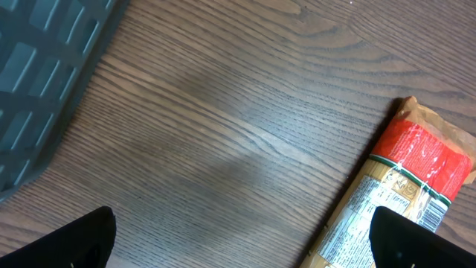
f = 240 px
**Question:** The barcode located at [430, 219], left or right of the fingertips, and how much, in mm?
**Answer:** Right by 166 mm

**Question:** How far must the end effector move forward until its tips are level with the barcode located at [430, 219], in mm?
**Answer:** 83 mm

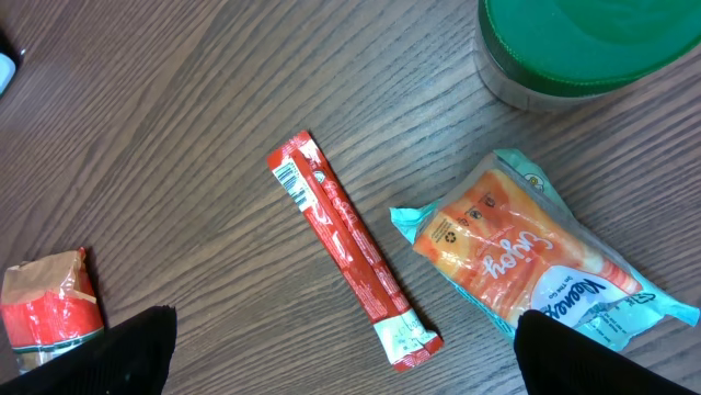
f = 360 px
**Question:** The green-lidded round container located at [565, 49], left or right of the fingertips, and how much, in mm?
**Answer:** Right by 65 mm

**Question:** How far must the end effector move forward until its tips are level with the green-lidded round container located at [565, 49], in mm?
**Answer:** 43 mm

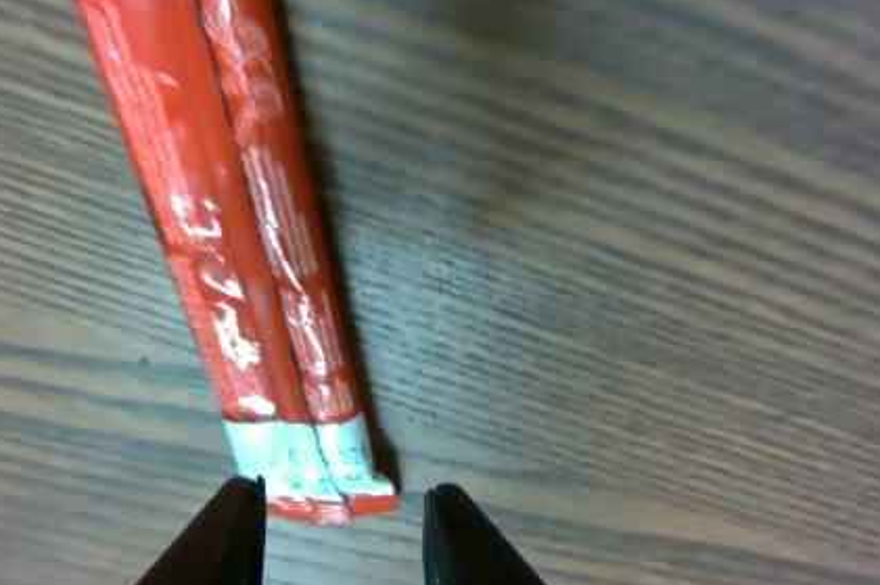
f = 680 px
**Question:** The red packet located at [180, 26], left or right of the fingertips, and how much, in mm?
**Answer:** Left by 24 mm

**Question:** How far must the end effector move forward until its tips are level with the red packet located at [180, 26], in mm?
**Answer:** 32 mm

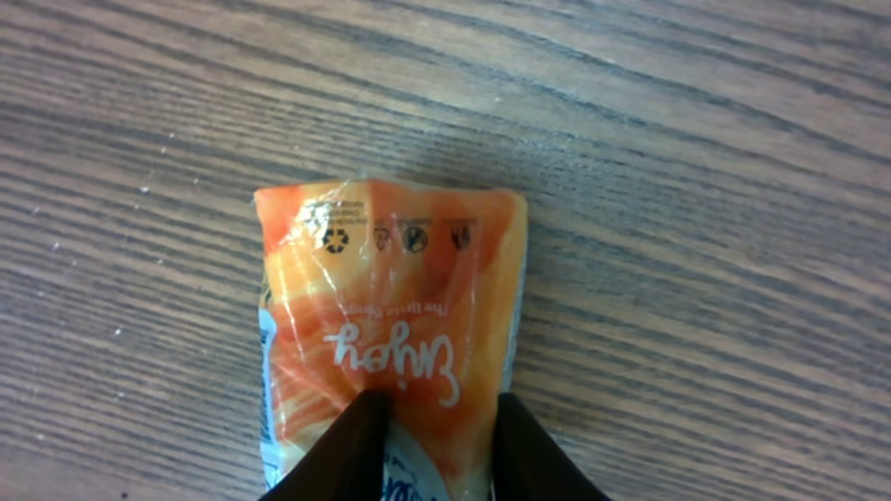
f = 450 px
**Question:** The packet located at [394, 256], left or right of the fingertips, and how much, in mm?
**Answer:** Left by 9 mm

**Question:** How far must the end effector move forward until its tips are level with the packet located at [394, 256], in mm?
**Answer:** 5 mm

